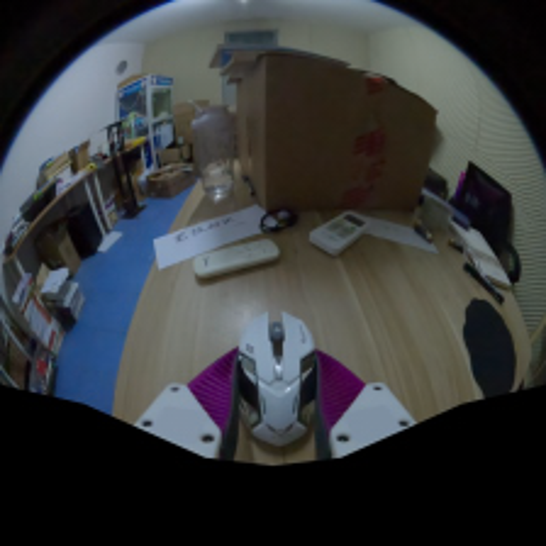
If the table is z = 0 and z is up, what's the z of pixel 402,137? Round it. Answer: Approx. 0.19 m.
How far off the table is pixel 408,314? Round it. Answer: Approx. 0.00 m.
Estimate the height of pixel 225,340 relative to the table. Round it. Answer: Approx. 0.00 m.
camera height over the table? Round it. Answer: Approx. 0.20 m.
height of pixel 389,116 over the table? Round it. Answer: Approx. 0.23 m.
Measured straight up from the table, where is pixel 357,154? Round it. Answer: Approx. 0.13 m.
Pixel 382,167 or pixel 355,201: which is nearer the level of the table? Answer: Pixel 355,201.
